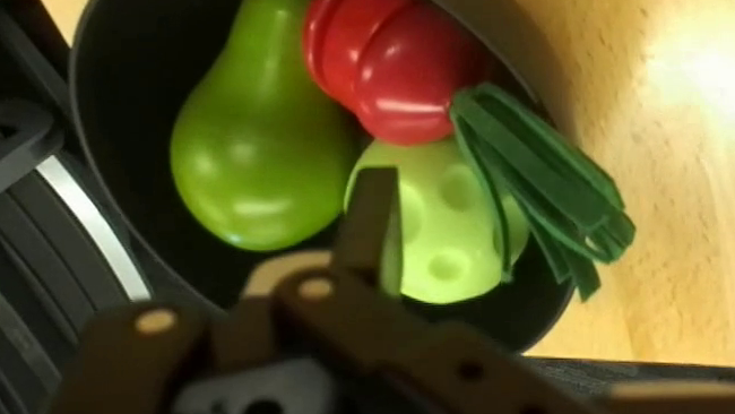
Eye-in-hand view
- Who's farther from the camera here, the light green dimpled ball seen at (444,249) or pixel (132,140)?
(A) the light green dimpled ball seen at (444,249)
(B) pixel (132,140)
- B
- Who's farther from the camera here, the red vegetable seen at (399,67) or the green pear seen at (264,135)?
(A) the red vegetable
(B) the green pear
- B
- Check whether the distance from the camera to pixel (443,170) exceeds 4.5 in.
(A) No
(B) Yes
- B
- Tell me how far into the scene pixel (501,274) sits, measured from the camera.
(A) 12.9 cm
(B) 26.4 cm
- B
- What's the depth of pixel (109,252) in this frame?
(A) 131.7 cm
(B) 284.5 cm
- A
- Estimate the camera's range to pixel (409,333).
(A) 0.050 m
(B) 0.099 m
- B
